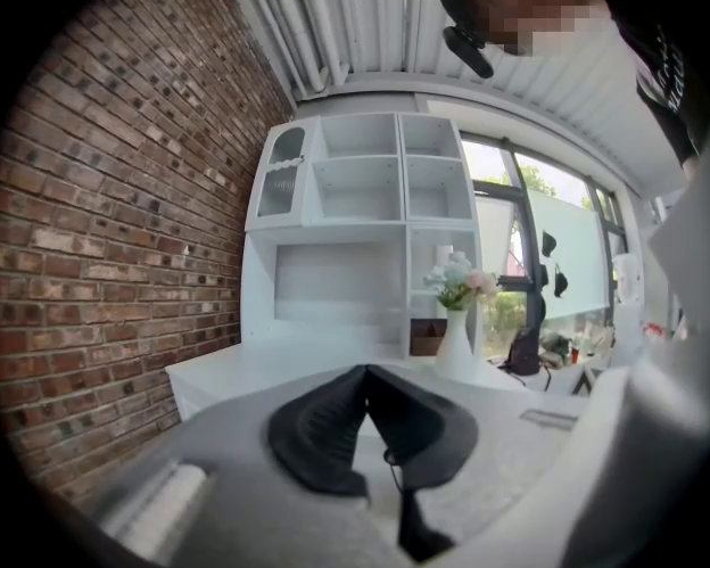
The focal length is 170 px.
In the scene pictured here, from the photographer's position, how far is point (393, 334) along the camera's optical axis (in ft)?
2.514

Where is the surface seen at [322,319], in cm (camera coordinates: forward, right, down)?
(89.4, -17.2, 18.8)

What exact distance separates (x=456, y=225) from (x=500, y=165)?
1.415 meters

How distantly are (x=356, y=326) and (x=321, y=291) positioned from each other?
0.259m

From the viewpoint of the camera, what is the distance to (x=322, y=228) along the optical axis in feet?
2.114

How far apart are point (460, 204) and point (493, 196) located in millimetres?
889

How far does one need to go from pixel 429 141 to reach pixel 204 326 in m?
1.426

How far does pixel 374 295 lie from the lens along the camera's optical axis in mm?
864

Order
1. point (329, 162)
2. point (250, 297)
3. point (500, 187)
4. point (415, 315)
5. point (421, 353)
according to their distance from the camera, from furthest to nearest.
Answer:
point (500, 187) → point (415, 315) → point (250, 297) → point (329, 162) → point (421, 353)

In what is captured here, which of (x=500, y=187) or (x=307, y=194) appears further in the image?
(x=500, y=187)

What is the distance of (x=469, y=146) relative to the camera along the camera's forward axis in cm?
113.3

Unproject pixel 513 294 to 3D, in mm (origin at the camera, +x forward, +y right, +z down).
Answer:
(1078, 1275, 87)

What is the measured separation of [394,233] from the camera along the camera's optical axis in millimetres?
686

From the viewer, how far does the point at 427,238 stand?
68.0 centimetres

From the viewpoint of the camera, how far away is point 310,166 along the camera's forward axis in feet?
2.109

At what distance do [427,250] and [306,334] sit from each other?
75.6 centimetres

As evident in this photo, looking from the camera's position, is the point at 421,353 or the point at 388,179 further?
the point at 388,179

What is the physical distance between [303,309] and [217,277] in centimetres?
45.0

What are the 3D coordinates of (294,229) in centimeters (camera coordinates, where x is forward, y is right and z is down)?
(65.5, -24.7, -22.1)

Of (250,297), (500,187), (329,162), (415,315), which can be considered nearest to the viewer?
(329,162)

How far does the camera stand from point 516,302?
1.085 meters

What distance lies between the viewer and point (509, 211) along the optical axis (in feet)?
3.662

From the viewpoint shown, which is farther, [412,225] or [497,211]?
[497,211]
